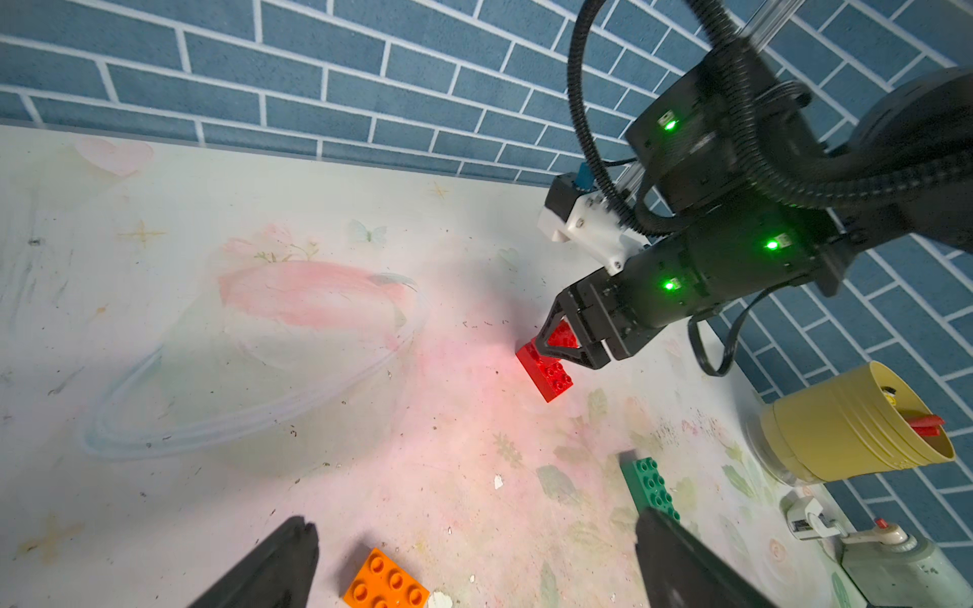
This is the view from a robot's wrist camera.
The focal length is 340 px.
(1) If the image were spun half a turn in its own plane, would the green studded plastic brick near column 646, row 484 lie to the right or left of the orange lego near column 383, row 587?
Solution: Left
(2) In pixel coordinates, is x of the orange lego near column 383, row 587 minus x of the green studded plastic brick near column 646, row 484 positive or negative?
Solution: Negative
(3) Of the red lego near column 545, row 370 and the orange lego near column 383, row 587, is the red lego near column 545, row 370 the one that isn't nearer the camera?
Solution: Yes
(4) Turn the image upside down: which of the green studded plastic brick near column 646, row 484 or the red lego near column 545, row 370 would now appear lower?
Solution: The red lego
